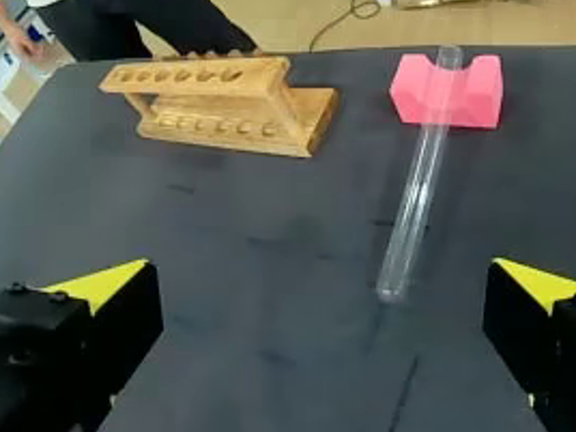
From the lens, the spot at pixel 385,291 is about 11.6in away.
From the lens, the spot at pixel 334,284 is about 12.5in away.
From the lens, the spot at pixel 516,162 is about 11.6in away.
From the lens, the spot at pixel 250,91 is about 12.9in away.
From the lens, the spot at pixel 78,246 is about 18.5in away.
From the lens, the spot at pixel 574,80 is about 11.7in away.
